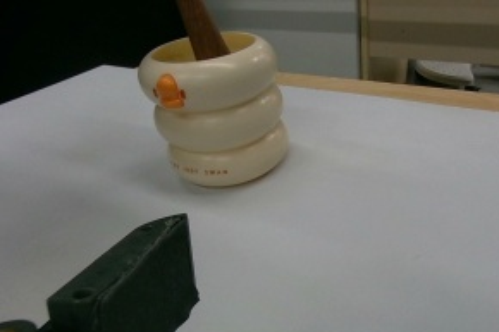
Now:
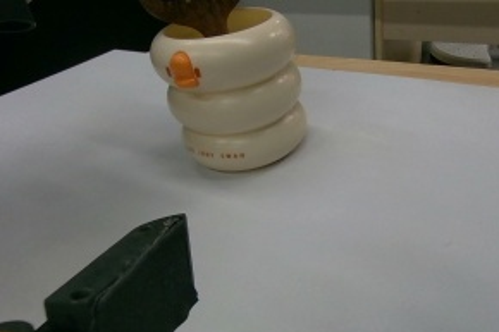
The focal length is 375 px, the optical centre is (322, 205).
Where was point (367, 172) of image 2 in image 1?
[345, 189]
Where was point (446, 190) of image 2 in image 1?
[419, 206]
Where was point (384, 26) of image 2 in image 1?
[370, 44]
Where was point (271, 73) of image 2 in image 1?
[253, 94]
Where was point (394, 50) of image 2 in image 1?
[380, 68]
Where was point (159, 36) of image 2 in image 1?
[146, 59]
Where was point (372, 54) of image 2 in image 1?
[358, 71]
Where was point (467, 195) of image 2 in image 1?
[438, 211]
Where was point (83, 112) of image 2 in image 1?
[70, 127]
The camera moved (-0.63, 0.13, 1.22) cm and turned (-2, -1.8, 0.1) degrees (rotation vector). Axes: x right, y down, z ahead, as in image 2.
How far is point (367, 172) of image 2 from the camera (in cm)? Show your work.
Match in image 1: (345, 189)
Lens distortion: small
With the camera's turn undone = (345, 189) rotated by (2, 1.8, -0.1) degrees = (357, 176)
Disparity in x = 357 - 367 = -10 px
Pixels from centre = 357 - 322 = 35 px
Depth = (focal length * move right - pixels from centre * move ahead) / disparity = (375 * (-0.63) - 35 * 1.22) / (-10) = (-236.25 - 42.7) / (-10) = -278.95 / (-10) = 27.9 cm
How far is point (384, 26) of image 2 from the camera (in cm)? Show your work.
Match in image 1: (370, 44)
Lens distortion: small
With the camera's turn undone = (370, 44) rotated by (2, 1.8, -0.1) degrees = (383, 27)
Disparity in x = 383 - 384 = -1 px, too small to triangulate
Estimated depth: about 141.1 cm
